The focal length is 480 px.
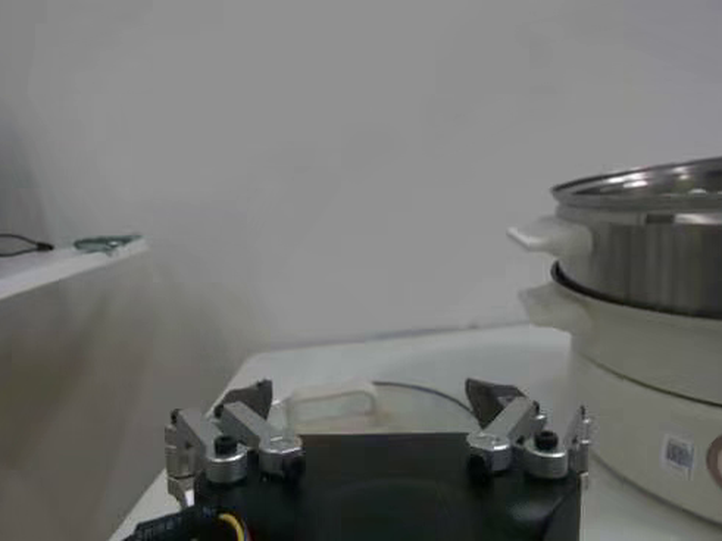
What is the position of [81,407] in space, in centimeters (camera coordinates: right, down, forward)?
(-49.8, 24.4, 83.6)

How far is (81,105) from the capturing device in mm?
730

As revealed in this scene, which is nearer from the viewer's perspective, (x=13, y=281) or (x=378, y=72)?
(x=13, y=281)

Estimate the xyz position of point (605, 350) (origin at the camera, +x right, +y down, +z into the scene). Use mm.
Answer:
(179, 59, 357)

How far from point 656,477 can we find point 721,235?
17.3cm

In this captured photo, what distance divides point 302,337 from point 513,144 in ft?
1.404

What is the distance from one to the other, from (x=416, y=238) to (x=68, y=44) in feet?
1.980

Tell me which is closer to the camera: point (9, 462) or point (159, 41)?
point (159, 41)

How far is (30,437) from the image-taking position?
0.858 m

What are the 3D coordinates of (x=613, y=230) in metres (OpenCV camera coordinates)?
(0.169, -0.027, 0.327)

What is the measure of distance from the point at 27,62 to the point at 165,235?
337mm

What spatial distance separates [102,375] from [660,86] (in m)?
0.964

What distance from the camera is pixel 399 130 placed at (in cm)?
69.6

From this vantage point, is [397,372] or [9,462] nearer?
[397,372]

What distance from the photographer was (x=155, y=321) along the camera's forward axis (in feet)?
2.593

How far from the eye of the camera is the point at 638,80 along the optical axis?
2.136 ft

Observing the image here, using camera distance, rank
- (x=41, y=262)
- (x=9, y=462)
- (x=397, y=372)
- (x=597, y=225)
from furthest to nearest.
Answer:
(x=9, y=462), (x=397, y=372), (x=41, y=262), (x=597, y=225)

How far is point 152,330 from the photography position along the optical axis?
31.26 inches

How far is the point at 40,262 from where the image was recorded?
0.523m

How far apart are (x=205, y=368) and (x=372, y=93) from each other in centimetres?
51.1

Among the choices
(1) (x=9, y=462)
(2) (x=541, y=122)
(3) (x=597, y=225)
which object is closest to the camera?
(3) (x=597, y=225)

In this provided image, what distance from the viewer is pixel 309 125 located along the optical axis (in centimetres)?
70.6

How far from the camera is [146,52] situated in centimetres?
70.6
